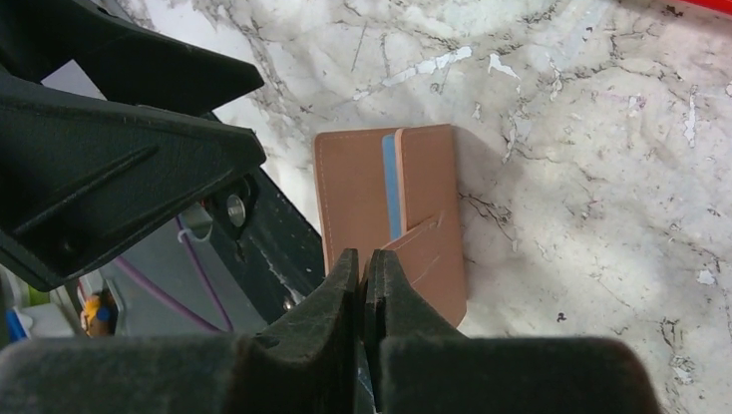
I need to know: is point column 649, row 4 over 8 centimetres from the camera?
yes
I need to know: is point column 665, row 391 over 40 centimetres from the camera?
no
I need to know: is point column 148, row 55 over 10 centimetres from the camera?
yes
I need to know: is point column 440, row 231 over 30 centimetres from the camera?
no
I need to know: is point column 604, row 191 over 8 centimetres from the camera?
yes
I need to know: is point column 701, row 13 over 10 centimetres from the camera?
yes
